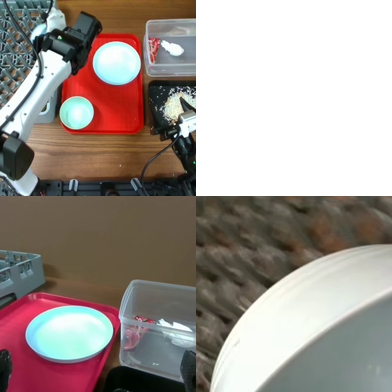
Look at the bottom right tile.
how far between the surface at column 228, row 248 and the surface at column 198, row 378
[A] 296 millimeters
[B] 175 millimeters
Answer: [B] 175 millimeters
So how far is the surface at column 264, row 231 from the small blue bowl seen at column 371, row 381?
[A] 196 millimeters
[B] 312 millimeters
Answer: [B] 312 millimeters
Depth to the small blue bowl seen at column 371, row 381, please.
[A] 99 millimeters
[B] 147 millimeters
Answer: [B] 147 millimeters
